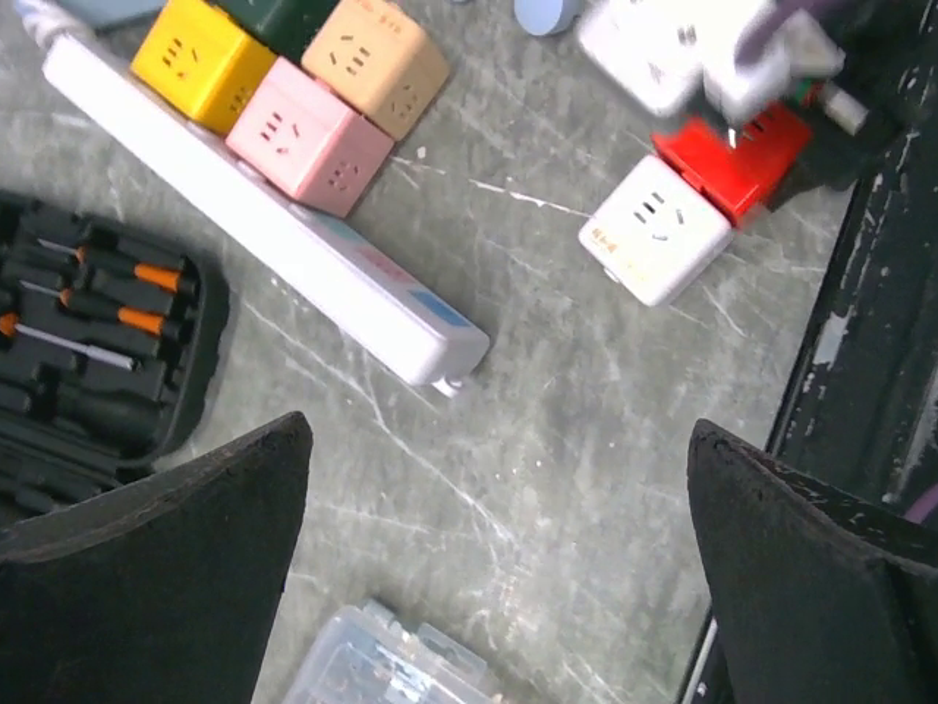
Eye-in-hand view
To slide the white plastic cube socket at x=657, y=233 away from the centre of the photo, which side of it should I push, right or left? Left.
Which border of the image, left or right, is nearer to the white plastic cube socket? Right.
